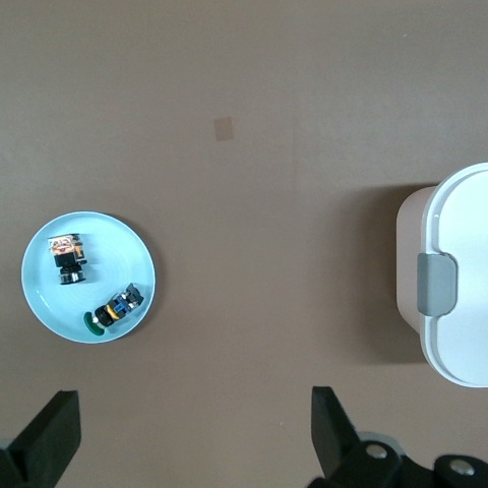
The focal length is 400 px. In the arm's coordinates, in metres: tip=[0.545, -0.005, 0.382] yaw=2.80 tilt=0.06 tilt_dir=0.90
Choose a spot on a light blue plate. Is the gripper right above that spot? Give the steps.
Light blue plate: at (119, 258)
Spot straight below the gripper: (220, 252)
Offset right in the image ~ -0.142 m
Offset up in the image ~ -0.006 m
Image right, in the arm's axes = (cos(yaw), sin(yaw)) = (cos(2.80), sin(2.80)) = (-0.942, 0.335)
Image up, in the arm's axes = (-sin(yaw), cos(yaw)) = (-0.335, -0.942)
Move = offset right * image right + offset up * image up = -0.142 * (-0.942, 0.335) + (-0.006) * (-0.335, -0.942) = (0.136, -0.042) m
New position = tip + move = (0.545, -0.005) + (0.136, -0.042) = (0.681, -0.047) m
Length of the move = sqrt(0.136**2 + (-0.042)**2) = 0.142 m
Lined up (within 0.02 m)? 0.142 >= 0.02, so no
